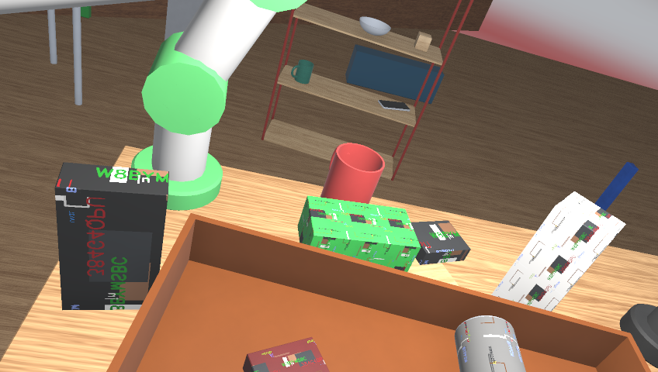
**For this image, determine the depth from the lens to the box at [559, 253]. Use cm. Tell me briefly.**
Approximately 60.6 cm.

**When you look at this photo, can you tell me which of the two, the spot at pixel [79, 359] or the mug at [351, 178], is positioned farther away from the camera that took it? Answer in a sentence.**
It's the mug at [351, 178].

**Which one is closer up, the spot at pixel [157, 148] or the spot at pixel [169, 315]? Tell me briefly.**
the spot at pixel [169, 315]

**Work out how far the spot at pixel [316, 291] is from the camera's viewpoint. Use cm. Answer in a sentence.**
I'd say 63.3 cm.

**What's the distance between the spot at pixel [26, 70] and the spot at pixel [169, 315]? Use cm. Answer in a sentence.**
I get 206.8 cm.

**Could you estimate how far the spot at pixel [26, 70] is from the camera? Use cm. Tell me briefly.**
Depth: 212.3 cm.

